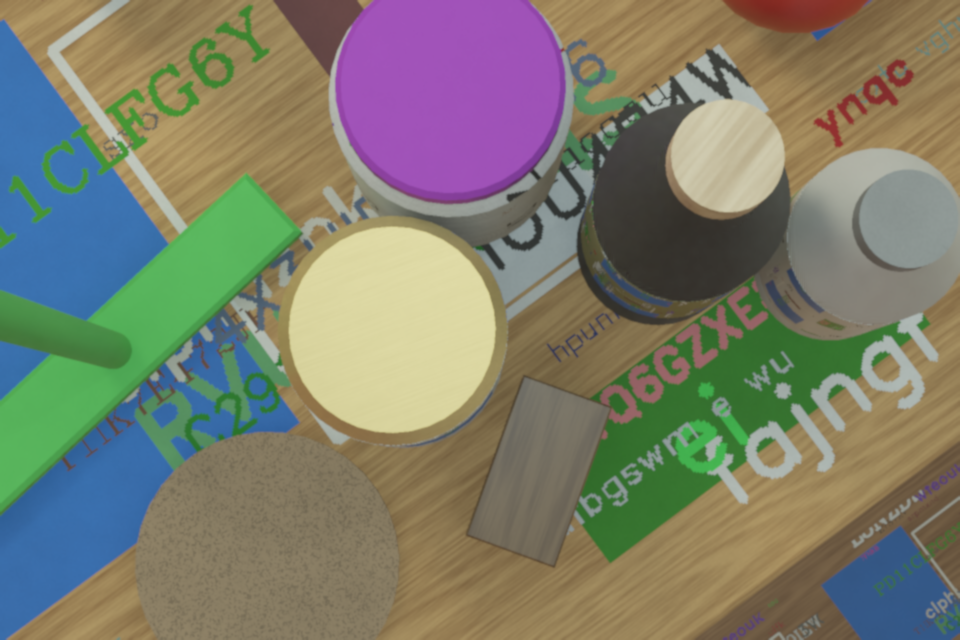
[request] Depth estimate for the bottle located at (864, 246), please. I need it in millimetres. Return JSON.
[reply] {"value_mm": 650}
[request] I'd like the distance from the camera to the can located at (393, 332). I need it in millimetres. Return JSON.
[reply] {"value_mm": 684}
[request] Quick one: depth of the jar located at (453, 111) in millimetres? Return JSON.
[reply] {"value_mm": 671}
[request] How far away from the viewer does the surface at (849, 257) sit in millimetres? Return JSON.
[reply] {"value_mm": 669}
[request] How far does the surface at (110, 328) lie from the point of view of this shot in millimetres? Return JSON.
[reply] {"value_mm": 782}
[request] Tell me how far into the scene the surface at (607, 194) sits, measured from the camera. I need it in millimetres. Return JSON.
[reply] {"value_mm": 650}
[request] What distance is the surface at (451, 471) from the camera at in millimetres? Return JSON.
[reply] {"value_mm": 791}
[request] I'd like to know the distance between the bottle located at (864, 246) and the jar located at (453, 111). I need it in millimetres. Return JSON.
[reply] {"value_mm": 134}
